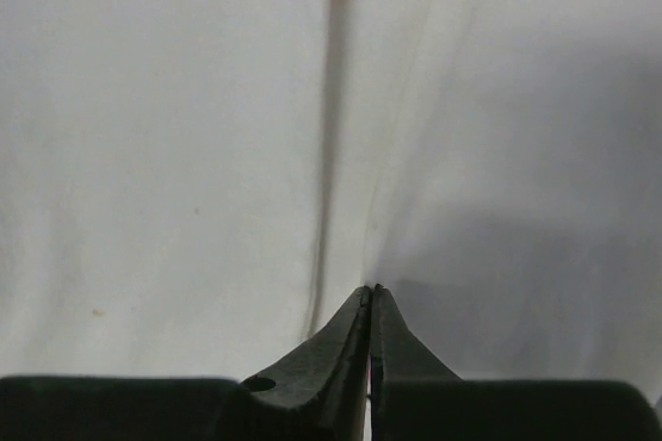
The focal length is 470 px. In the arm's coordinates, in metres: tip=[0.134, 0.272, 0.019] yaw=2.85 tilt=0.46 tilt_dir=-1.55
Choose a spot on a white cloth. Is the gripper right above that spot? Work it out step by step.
White cloth: pixel (515, 143)
Going straight down, the gripper lands at: (375, 291)
Gap right in the image ≈ 0.039 m
Gap up in the image ≈ 0.049 m
Image right, in the arm's axes = (cos(yaw), sin(yaw)) = (cos(2.85), sin(2.85)) = (-0.958, 0.287)
Image up, in the arm's axes = (-sin(yaw), cos(yaw)) = (-0.287, -0.958)
Move = gap right * image right + gap up * image up = 0.039 * (-0.958, 0.287) + 0.049 * (-0.287, -0.958) = (-0.051, -0.036) m
Target = tip + move = (0.134, 0.272) + (-0.051, -0.036) = (0.083, 0.236) m
Distance to move = sqrt((-0.051)^2 + (-0.036)^2) = 0.062 m
Lined up (within 0.02 m)? 0.062 >= 0.02, so no
